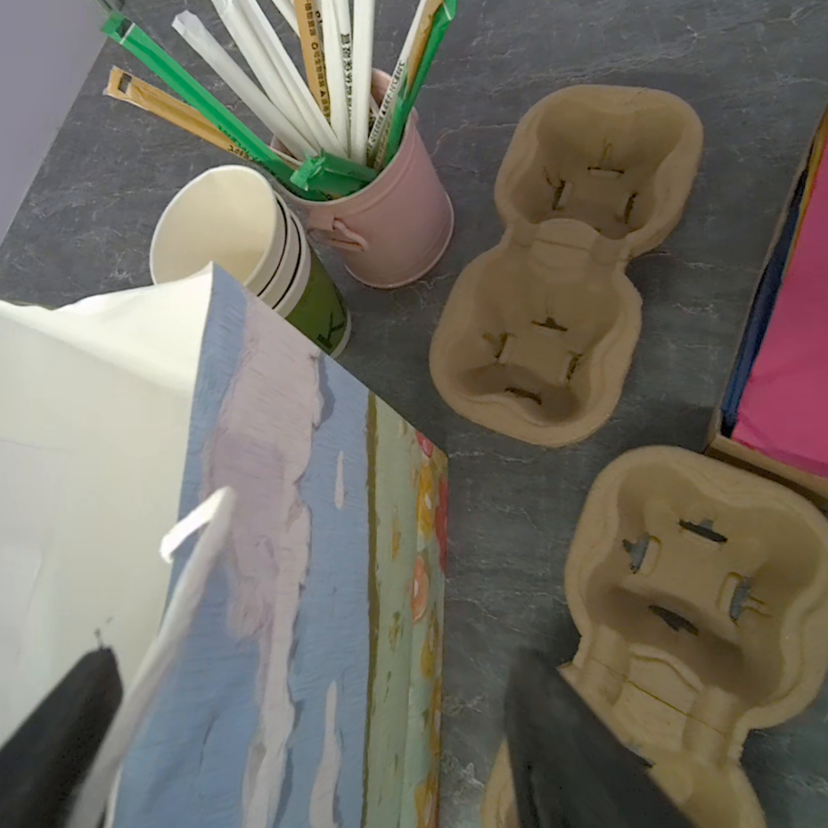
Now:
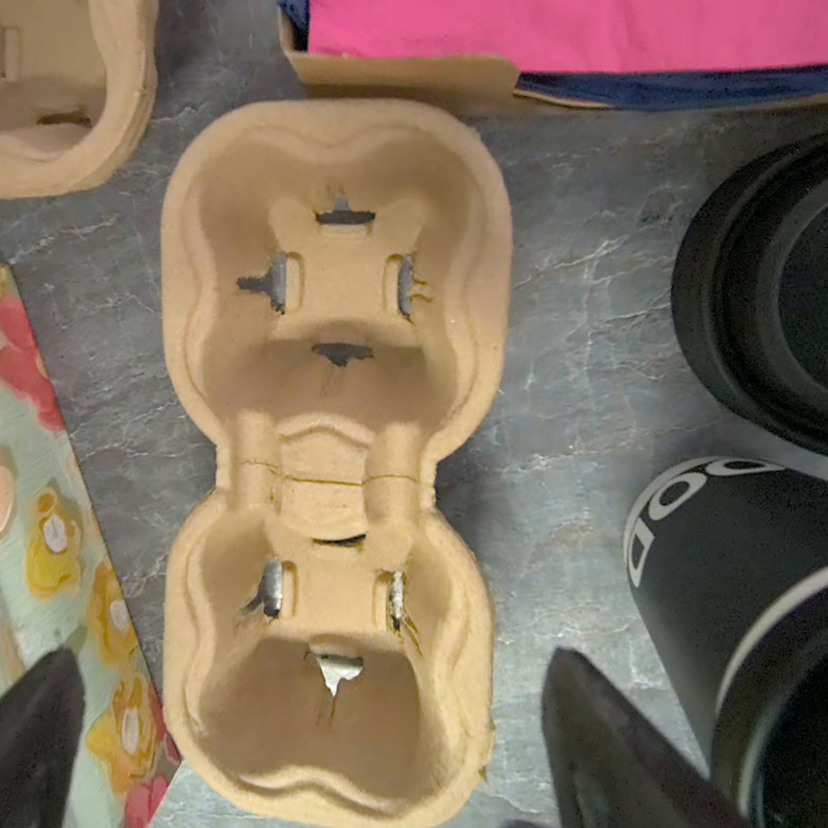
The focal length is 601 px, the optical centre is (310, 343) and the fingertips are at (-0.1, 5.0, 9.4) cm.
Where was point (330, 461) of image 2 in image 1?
[666, 687]
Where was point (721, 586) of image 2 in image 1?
out of view
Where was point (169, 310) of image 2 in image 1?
[580, 538]
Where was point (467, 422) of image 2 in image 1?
[782, 711]
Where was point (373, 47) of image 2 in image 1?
[775, 453]
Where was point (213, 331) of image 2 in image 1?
[601, 563]
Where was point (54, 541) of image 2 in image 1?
[430, 643]
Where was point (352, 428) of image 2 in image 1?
[688, 673]
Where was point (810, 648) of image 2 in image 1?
out of view
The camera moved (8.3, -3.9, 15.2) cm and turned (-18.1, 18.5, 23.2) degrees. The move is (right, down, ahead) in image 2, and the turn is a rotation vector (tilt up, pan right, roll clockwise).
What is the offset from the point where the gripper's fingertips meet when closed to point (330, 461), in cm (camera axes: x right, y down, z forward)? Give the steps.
In image 1: (666, 687)
Lens distortion: small
With the camera's turn undone = (666, 687) rotated by (18.1, -18.5, -23.2) degrees = (473, 348)
Parallax in x = 473 - 330 = 143 px
Pixels from centre = 473 - 310 = 163 px
Depth = (focal length * move right - pixels from centre * move ahead) / parallax = (601 * 8.3 - 163 * 15.2) / 143 = (4988.3 - 2477.6) / 143 = 2510.7 / 143 = 17.6 cm
Right of the camera: about 0.6 cm
Down from the camera: about 3.3 cm
Offset = (right, down, depth) - fingertips = (0.6, 3.3, 17.6) - (-0.1, 5.0, 9.4) = (0.7, -1.7, 8.2) cm
Between the fingers? no
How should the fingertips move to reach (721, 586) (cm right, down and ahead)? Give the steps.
In image 1: out of view, so can't triangulate
Estimated depth: about 13.6 cm
Right of the camera: about 9.3 cm
Down from the camera: about 5.2 cm
Offset = (right, down, depth) - fingertips = (9.3, 5.2, 13.6) - (-0.1, 5.0, 9.4) = (9.4, 0.2, 4.2) cm
Between the fingers? no
